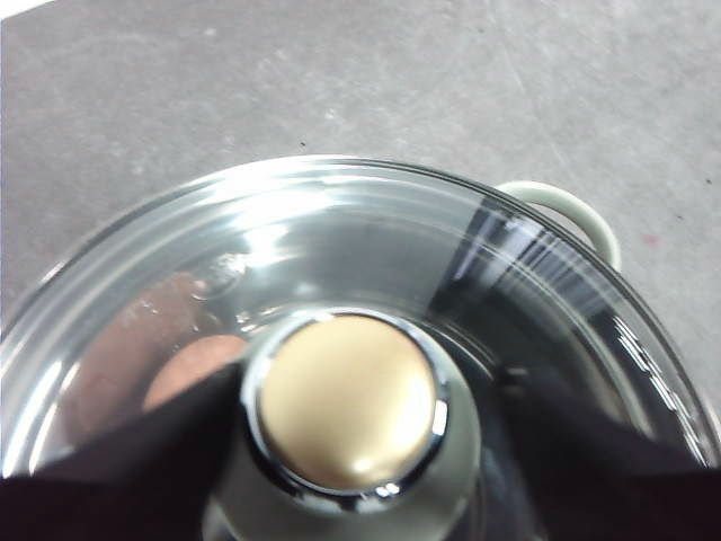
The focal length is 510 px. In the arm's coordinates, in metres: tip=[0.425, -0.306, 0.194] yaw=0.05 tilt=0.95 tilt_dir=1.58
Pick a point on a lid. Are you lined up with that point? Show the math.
Lid: at (259, 242)
Spot straight below the gripper: (368, 374)
Gap right in the picture ≈ -0.044 m
Gap up in the picture ≈ 0.081 m
Picture right, in the arm's axes = (cos(yaw), sin(yaw)) = (cos(0.05), sin(0.05)) = (0.999, 0.050)
Picture up, in the arm's axes = (-sin(yaw), cos(yaw)) = (-0.050, 0.999)
Move = gap right · picture right + gap up · picture up = -0.044 · (0.999, 0.050) + 0.081 · (-0.050, 0.999) = (-0.048, 0.079) m
Goal = tip + move = (0.425, -0.306) + (-0.048, 0.079) = (0.377, -0.227) m
Length of the move = √((-0.048)² + 0.079²) = 0.092 m
Lined up (within 0.02 m)? 0.092 ≥ 0.02, so no
